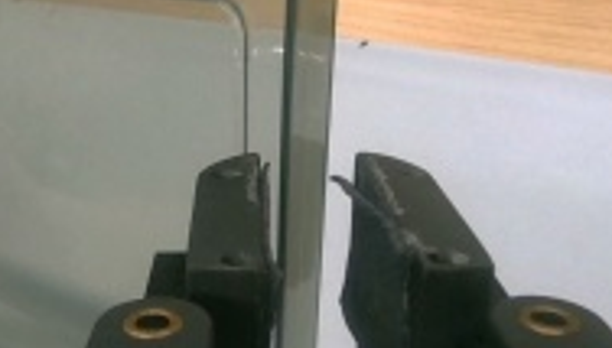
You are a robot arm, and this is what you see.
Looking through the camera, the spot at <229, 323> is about 7.8 centimetres away.
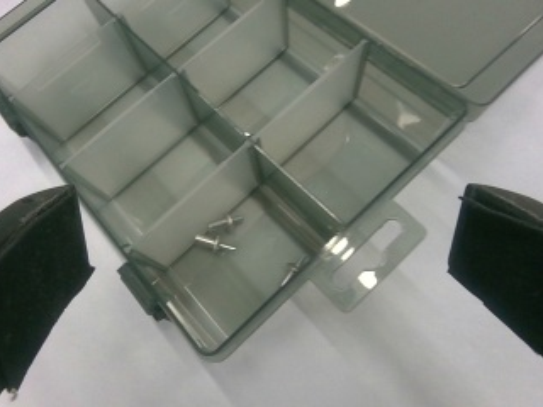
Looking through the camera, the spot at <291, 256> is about 16.9 centimetres away.
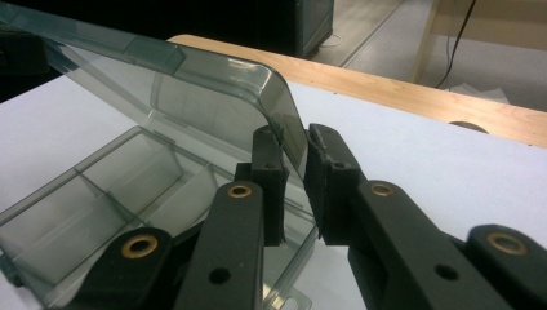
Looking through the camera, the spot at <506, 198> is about 22.4 centimetres away.
